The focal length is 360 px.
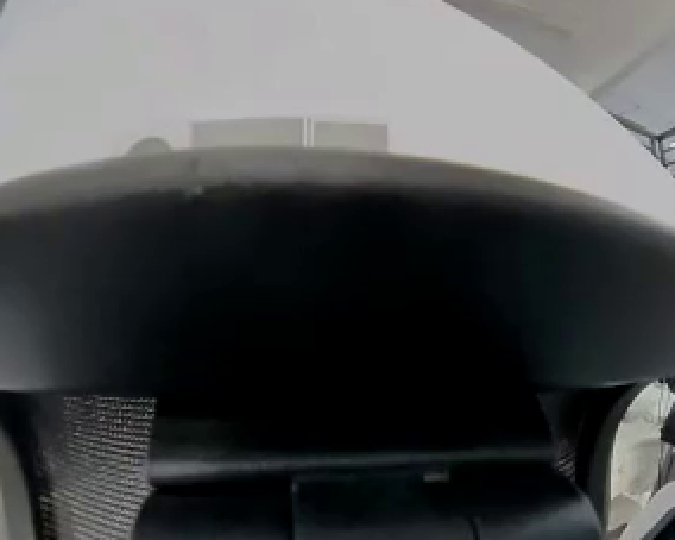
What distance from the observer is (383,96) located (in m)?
1.53

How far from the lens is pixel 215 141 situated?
4.380ft

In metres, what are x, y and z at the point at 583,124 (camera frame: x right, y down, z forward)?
(1.203, -0.820, 1.663)

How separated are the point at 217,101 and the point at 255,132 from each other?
24.4 centimetres

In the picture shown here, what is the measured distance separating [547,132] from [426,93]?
606 millimetres

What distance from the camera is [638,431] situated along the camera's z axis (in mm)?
1032

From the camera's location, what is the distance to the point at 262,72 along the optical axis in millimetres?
1479

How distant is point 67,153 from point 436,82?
150.5cm

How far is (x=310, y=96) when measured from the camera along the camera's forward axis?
58.16 inches

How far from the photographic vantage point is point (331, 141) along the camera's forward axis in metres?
1.33

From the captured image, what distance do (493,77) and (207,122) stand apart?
1.25 meters

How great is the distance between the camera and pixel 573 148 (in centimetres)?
162.1

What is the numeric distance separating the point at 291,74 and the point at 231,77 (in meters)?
0.23

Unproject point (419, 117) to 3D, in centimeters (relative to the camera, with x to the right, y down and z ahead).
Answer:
(32.6, -64.7, 152.6)

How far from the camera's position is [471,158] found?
151.8cm

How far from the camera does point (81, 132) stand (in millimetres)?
1333

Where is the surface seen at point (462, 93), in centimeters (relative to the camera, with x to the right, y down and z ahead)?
(52.6, -80.6, 158.1)
